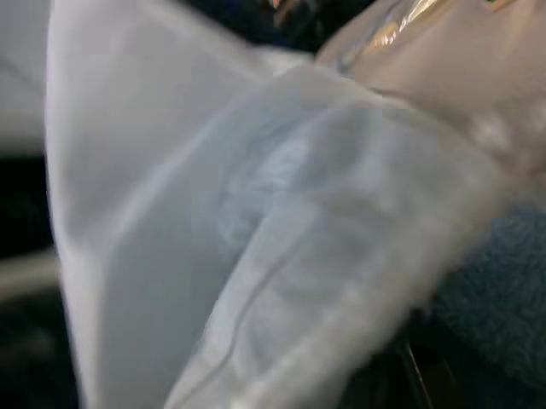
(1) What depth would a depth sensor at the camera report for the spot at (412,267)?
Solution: 7.2 cm
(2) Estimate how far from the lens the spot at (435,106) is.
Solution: 12.3 cm
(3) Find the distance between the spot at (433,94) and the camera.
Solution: 12.6 cm
